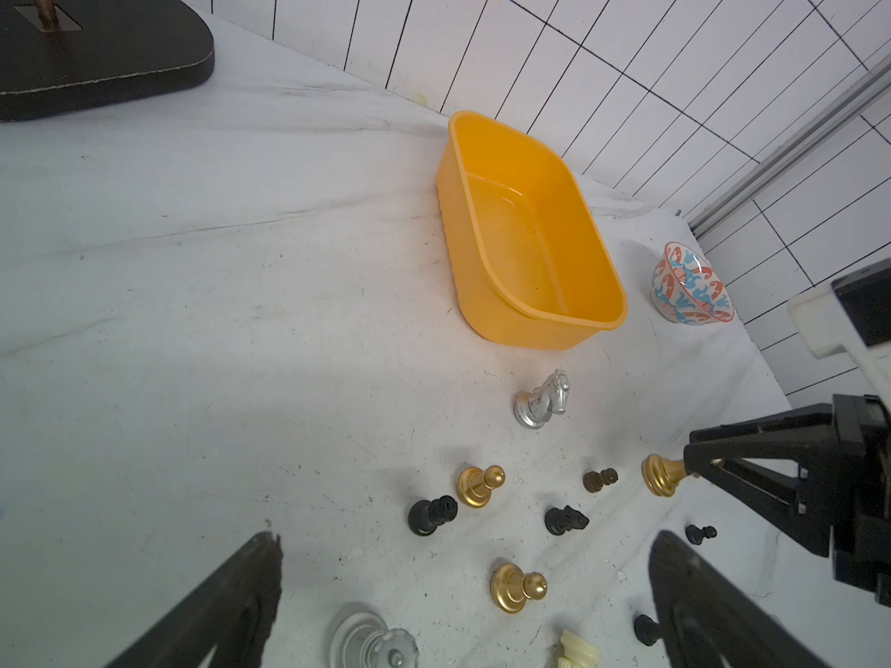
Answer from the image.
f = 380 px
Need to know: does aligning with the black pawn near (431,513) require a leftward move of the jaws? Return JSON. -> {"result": true}
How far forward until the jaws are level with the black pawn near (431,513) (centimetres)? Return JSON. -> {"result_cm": 8}
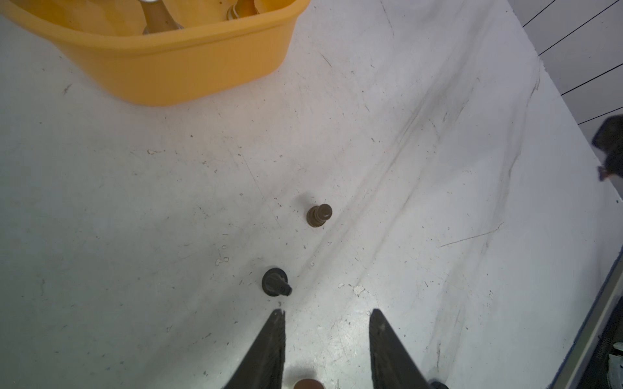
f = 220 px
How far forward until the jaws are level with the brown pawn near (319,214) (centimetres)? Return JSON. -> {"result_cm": 7}
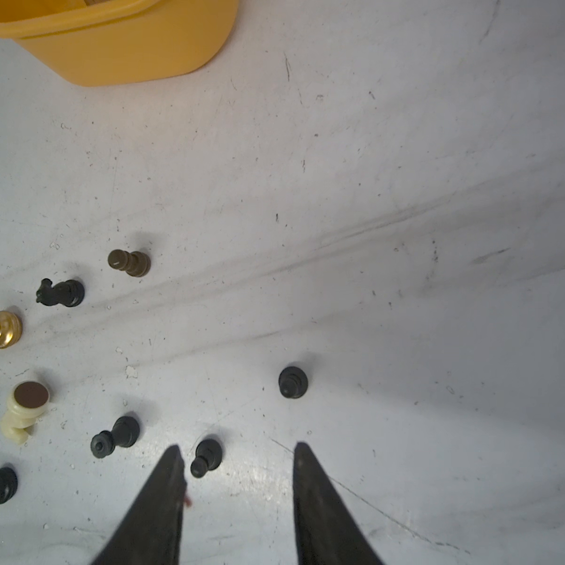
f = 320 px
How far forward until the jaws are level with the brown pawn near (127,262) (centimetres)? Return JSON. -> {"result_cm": 11}
